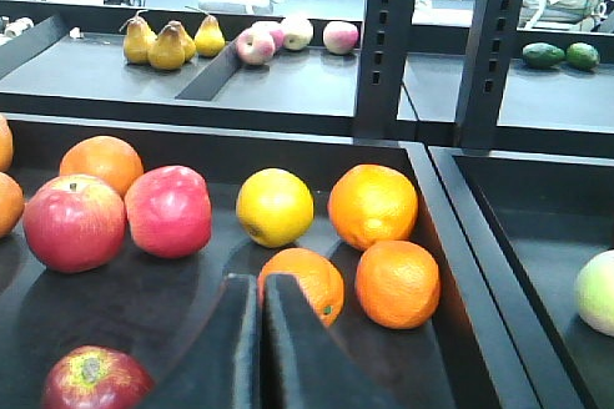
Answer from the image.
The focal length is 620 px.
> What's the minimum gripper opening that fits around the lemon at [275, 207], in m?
Somewhere near 0.08 meters.
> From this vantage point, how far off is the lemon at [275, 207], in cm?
Roughly 63 centimeters.
